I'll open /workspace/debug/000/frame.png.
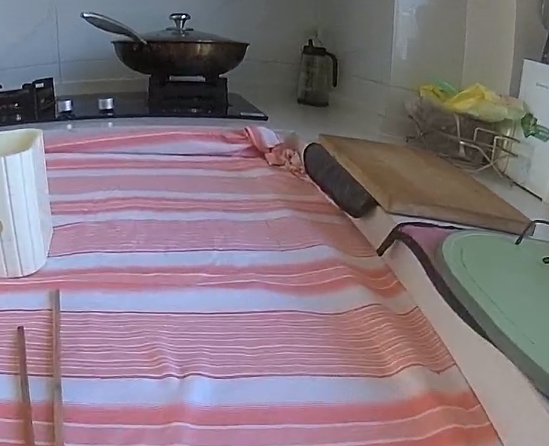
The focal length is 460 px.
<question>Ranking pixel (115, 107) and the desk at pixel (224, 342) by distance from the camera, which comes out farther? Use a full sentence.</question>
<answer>Of pixel (115, 107) and the desk at pixel (224, 342), the one sitting further away is pixel (115, 107).</answer>
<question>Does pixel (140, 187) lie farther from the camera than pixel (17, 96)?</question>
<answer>No.</answer>
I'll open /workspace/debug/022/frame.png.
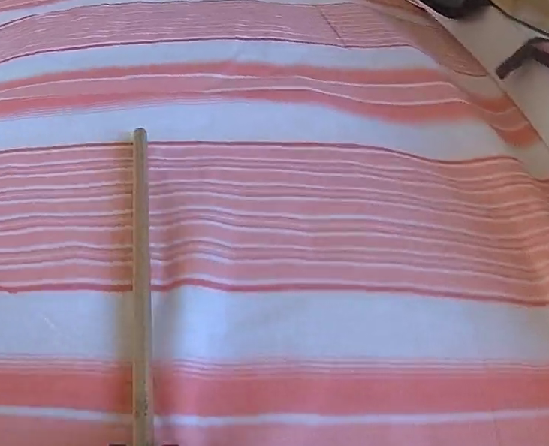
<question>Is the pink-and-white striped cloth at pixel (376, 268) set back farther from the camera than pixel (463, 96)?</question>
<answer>No.</answer>
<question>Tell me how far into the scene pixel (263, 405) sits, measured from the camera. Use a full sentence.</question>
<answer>Along the camera's viewing axis, pixel (263, 405) is 13 cm out.</answer>
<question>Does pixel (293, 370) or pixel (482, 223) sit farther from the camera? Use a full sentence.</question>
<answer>Between pixel (293, 370) and pixel (482, 223), the one lying at greater depth is pixel (482, 223).</answer>
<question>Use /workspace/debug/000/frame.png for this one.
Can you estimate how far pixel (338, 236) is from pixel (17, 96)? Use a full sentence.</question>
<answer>Pixel (17, 96) and pixel (338, 236) sit about 85 cm from each other.</answer>
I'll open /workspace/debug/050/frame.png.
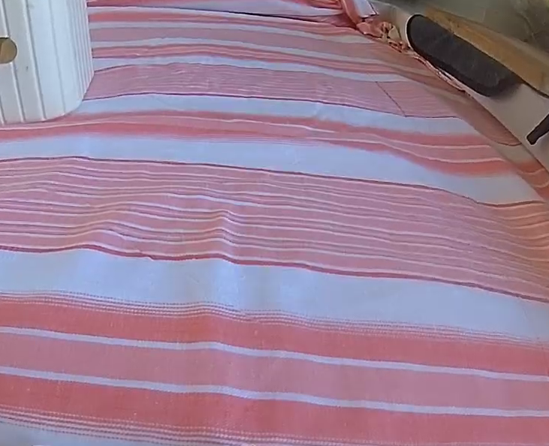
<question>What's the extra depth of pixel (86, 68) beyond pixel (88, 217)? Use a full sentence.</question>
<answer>Measured from the camera, pixel (86, 68) sits behind pixel (88, 217) by 14 cm.</answer>
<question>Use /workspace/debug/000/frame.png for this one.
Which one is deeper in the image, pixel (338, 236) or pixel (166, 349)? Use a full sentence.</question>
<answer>In terms of distance to the camera, between pixel (166, 349) and pixel (338, 236) the larger belongs to pixel (338, 236).</answer>
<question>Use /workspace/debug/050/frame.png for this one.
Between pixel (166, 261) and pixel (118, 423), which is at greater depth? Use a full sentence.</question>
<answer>Of pixel (166, 261) and pixel (118, 423), the one farther from the camera is pixel (166, 261).</answer>
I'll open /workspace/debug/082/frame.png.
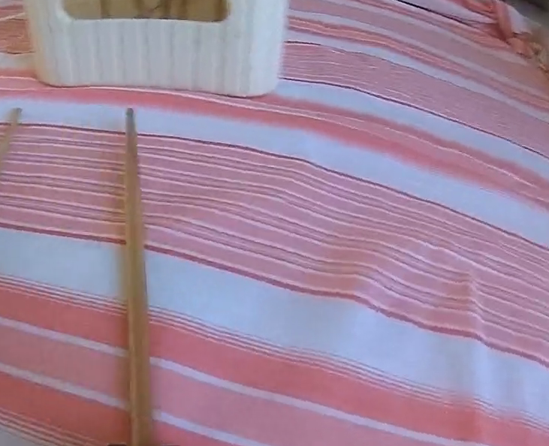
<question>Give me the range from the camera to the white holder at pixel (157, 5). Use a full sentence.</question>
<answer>The depth of the white holder at pixel (157, 5) is 24 cm.</answer>
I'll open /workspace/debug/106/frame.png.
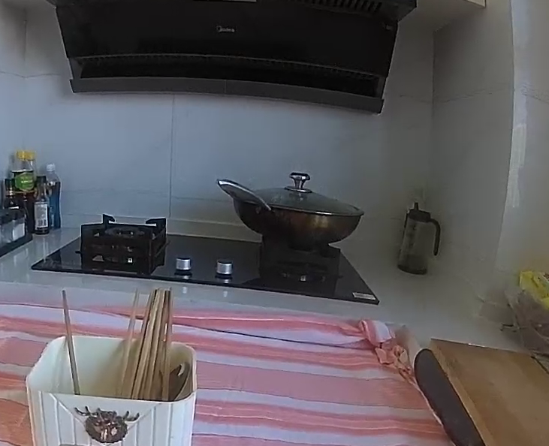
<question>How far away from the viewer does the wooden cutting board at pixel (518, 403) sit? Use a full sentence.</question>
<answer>Seen from the camera, the wooden cutting board at pixel (518, 403) lies at a depth of 55 cm.</answer>
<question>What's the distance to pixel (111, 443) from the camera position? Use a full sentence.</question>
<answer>The range from the camera to pixel (111, 443) is 37 cm.</answer>
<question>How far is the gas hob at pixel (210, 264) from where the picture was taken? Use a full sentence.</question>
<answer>The distance from the camera to the gas hob at pixel (210, 264) is 105 cm.</answer>
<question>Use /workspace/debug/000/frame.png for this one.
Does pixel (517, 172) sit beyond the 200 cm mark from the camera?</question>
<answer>No.</answer>
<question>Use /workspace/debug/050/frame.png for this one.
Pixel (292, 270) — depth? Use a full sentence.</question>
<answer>The depth of pixel (292, 270) is 19 cm.</answer>
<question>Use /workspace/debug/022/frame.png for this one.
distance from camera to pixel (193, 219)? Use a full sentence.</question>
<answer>Looking through the camera, pixel (193, 219) is about 17 cm away.</answer>
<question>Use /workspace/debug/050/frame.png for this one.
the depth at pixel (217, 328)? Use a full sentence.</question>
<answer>The camera is separated from pixel (217, 328) by 15 cm.</answer>
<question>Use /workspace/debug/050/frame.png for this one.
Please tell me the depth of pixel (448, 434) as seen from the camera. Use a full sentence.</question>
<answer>The camera sees pixel (448, 434) at a depth of 13 cm.</answer>
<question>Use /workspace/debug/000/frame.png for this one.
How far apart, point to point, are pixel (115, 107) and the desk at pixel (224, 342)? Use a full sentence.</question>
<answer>The distance from pixel (115, 107) to the desk at pixel (224, 342) is 77 cm.</answer>
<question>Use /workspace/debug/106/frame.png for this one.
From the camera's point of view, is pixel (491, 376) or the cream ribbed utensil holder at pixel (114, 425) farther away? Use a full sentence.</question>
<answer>Seen from the camera, of the cream ribbed utensil holder at pixel (114, 425) and pixel (491, 376) the further one is pixel (491, 376).</answer>
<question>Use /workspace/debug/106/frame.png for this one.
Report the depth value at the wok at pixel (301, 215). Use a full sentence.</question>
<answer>The estimated depth of the wok at pixel (301, 215) from the camera is 99 cm.</answer>
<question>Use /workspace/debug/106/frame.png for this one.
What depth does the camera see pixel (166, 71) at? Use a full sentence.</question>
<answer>The range from the camera to pixel (166, 71) is 122 cm.</answer>
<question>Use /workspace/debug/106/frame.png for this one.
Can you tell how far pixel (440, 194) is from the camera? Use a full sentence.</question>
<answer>The camera is separated from pixel (440, 194) by 128 cm.</answer>
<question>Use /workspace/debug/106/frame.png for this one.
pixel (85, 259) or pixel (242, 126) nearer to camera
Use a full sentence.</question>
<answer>In the depth comparison of pixel (85, 259) and pixel (242, 126), the closer one is pixel (85, 259).</answer>
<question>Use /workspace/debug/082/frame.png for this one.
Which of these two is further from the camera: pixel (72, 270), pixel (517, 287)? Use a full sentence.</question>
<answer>Between pixel (72, 270) and pixel (517, 287), the object deeper in the scene is pixel (517, 287).</answer>
